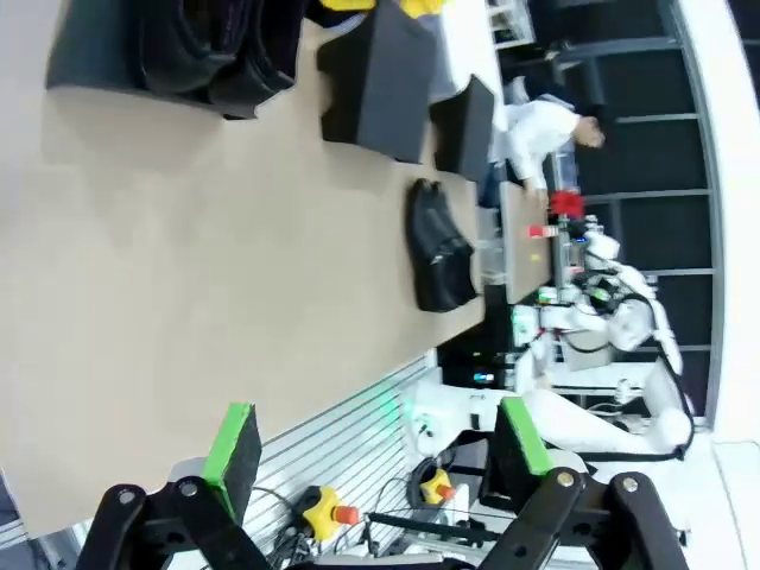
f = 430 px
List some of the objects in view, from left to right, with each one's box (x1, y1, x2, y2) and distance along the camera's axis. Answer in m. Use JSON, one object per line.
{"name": "black leather shoe", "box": [138, 0, 251, 94], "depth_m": 0.246}
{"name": "black leather shoe", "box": [208, 0, 306, 114], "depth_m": 0.307}
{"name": "red object", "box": [332, 506, 360, 526], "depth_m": 0.703}
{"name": "black leather shoe", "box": [405, 179, 477, 312], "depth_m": 0.819}
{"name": "red object", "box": [528, 226, 544, 238], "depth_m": 2.385}
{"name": "red object", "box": [551, 190, 584, 218], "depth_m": 3.755}

